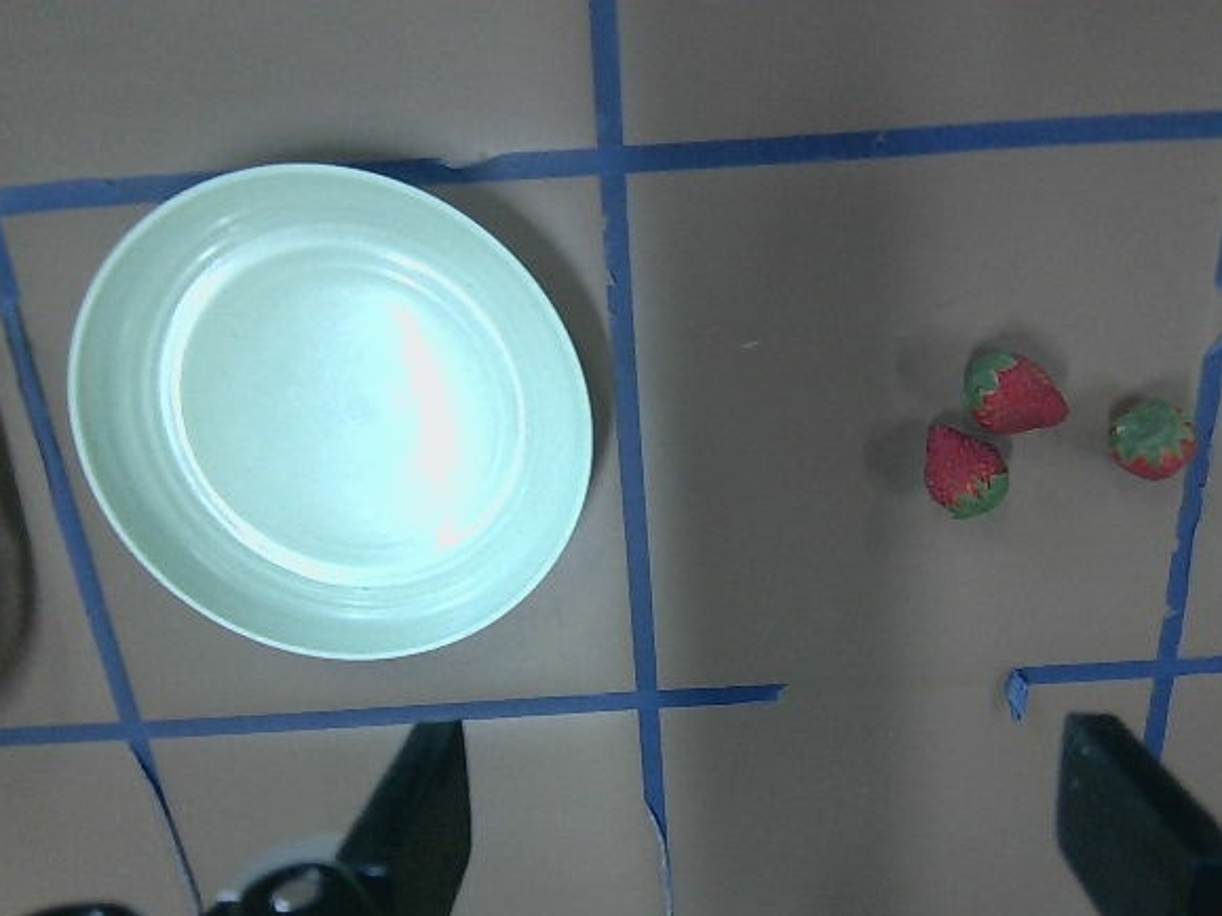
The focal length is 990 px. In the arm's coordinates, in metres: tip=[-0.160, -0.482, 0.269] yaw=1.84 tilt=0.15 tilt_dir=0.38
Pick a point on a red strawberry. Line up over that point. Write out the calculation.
Red strawberry: pixel (1014, 395)
Going straight down, the gripper lands at: (720, 376)
Gap right in the picture ≈ 0.110 m
Gap up in the picture ≈ -0.002 m
Picture right, in the arm's axes = (cos(yaw), sin(yaw)) = (cos(1.84), sin(1.84)) = (-0.266, 0.964)
Picture up, in the arm's axes = (-sin(yaw), cos(yaw)) = (-0.964, -0.266)
Move = gap right × picture right + gap up × picture up = 0.110 × (-0.266, 0.964) + (-0.002) × (-0.964, -0.266) = (-0.027, 0.107) m
New position = tip + move = (-0.160, -0.482) + (-0.027, 0.107) = (-0.187, -0.375) m
Length of the move = √((-0.027)² + 0.107²) = 0.110 m
Already lined up (within 0.02 m)? 0.110 ≥ 0.02, so no
